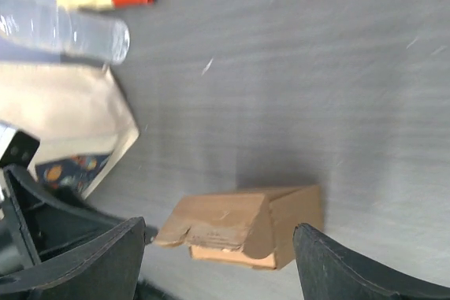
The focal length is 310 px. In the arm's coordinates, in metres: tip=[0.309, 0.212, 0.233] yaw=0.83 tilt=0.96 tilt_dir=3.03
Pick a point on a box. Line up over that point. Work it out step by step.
Box: at (244, 227)
Where the gripper would land: (356, 182)
Offset right in the image ≈ -0.044 m
Offset up in the image ≈ -0.027 m
Image right, in the arm's axes = (cos(yaw), sin(yaw)) = (cos(0.83), sin(0.83)) = (0.675, 0.738)
Image up, in the arm's axes = (-sin(yaw), cos(yaw)) = (-0.738, 0.675)
Move = offset right × image right + offset up × image up = -0.044 × (0.675, 0.738) + (-0.027) × (-0.738, 0.675) = (-0.010, -0.051) m
Target = tip + move = (0.309, 0.212) + (-0.010, -0.051) = (0.299, 0.161) m
Distance to move = √((-0.010)² + (-0.051)²) = 0.052 m
Lined up before moving (within 0.02 m)? 0.052 ≥ 0.02, so no
